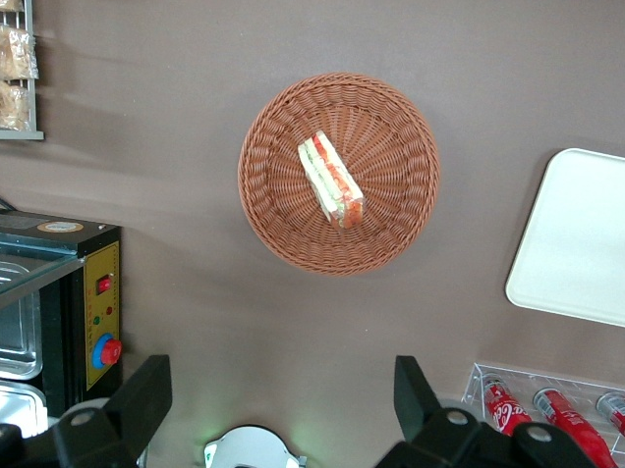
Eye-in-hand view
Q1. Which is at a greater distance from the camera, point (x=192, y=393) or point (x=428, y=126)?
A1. Point (x=192, y=393)

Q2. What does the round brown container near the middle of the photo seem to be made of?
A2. Woven wicker or rattan

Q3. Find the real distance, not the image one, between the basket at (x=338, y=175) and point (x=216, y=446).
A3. 56.9 centimetres

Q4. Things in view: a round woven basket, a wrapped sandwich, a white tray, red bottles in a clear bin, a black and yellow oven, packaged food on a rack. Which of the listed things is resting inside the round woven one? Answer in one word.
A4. Sandwich

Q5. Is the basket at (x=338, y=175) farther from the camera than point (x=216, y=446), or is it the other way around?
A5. Point (x=216, y=446)

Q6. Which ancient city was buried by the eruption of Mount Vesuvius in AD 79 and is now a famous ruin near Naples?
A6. Pompeii

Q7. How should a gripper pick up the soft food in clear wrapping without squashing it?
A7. Grip it gently by its sides

